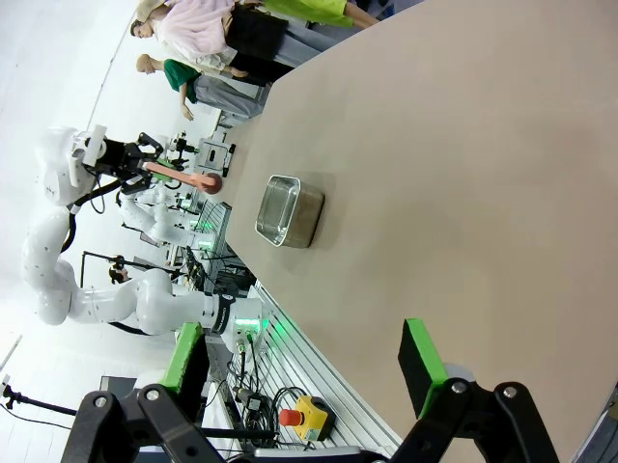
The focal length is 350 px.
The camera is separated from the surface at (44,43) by 110.9 in.
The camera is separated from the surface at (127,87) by 135.5 in.
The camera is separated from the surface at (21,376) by 85.2 in.
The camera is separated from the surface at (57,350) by 109.5 in.
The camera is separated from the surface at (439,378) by 3.8 in.
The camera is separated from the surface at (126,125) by 140.9 in.
